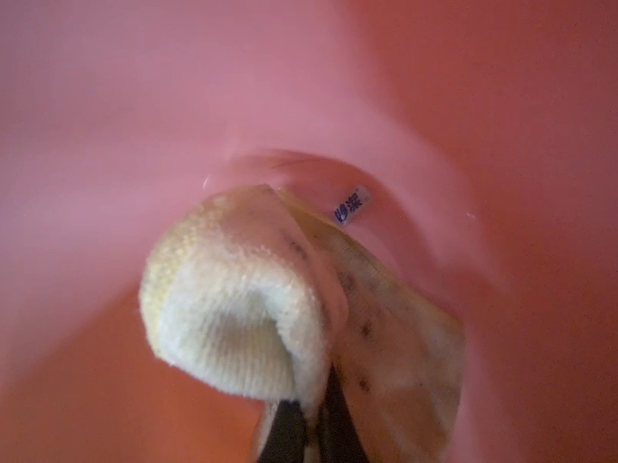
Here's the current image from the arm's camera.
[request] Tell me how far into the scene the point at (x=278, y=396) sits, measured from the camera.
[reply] approximately 8.1 centimeters
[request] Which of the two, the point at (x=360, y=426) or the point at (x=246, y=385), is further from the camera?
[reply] the point at (x=360, y=426)
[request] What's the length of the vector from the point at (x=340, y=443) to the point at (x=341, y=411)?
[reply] approximately 1.0 centimeters
